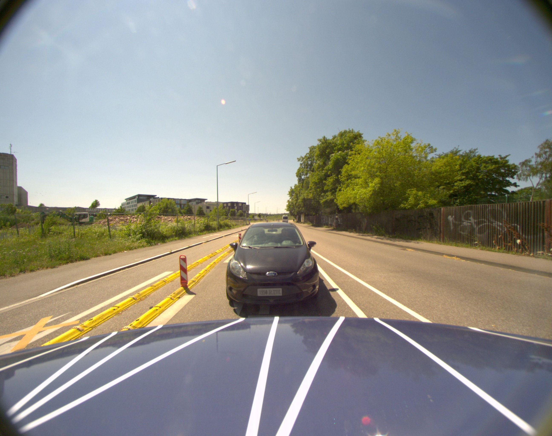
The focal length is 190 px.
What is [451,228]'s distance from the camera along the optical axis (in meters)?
10.4

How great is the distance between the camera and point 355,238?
1576 cm

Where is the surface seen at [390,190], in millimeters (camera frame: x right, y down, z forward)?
(9690, -2556, 16631)

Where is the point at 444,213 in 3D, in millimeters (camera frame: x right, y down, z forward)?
(9294, -349, 10725)

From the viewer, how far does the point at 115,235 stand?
42.3 feet

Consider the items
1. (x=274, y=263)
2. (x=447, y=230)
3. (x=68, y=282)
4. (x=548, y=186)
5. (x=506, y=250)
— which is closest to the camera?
(x=274, y=263)

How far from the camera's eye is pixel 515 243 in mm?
7724

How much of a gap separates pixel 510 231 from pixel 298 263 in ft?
32.3

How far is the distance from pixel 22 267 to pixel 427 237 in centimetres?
1790

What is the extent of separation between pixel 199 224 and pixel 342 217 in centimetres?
1671

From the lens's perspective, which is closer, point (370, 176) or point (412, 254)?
point (412, 254)

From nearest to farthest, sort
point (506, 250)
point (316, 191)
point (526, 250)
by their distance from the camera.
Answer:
point (526, 250)
point (506, 250)
point (316, 191)

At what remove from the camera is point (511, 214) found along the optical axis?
26.0 feet

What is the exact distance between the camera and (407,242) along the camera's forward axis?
12.3 m

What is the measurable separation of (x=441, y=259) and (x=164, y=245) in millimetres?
14557

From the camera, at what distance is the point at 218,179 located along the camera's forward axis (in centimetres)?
2420

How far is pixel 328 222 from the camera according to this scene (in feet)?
98.2

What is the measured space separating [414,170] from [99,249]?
1875cm

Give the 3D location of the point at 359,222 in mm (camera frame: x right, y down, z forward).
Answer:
(8560, 216, 20111)

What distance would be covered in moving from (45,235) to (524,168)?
88628mm

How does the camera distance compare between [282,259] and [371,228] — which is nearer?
[282,259]

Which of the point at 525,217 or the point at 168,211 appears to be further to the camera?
the point at 168,211

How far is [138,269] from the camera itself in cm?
692
